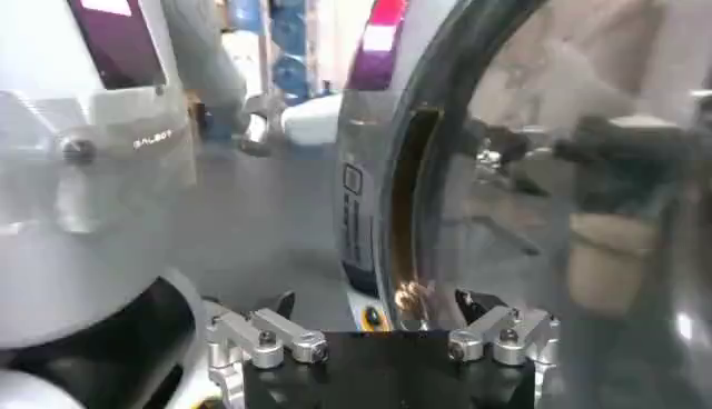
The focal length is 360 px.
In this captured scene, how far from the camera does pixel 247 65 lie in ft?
10.112

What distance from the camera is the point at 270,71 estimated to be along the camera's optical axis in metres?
3.040

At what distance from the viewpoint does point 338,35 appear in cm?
313.3

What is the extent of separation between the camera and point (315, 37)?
314.0 centimetres

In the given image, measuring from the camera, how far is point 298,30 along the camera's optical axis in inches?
113.92

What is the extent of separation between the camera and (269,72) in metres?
3.043

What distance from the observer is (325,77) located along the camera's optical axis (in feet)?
10.694

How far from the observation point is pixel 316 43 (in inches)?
124.39

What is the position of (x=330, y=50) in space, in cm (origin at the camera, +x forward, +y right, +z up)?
(317.9, -24.3, 139.5)

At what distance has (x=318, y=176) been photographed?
2118mm
